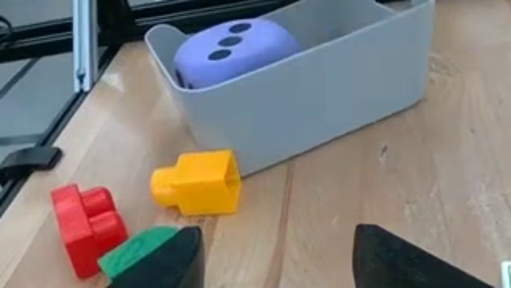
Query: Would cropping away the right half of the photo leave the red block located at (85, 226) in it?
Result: Yes
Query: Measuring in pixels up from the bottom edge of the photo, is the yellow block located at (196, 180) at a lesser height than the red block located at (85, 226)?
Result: No
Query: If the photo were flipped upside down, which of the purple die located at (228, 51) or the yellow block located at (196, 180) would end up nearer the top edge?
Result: The yellow block
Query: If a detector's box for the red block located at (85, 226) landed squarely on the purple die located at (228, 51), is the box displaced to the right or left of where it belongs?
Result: Right
